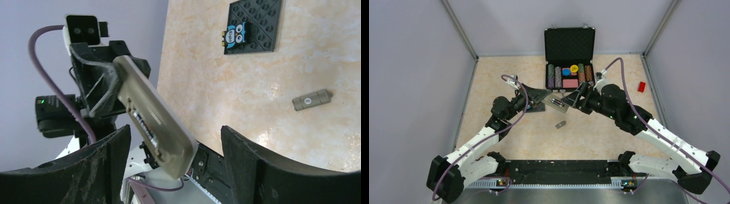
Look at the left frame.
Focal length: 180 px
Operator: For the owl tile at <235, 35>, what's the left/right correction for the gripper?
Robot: 13.2 centimetres to the right
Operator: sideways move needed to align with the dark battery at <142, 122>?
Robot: 2.9 centimetres to the left
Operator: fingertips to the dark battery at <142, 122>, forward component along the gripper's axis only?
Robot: 0.8 centimetres
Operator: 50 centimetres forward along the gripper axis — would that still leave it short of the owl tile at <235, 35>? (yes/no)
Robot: no
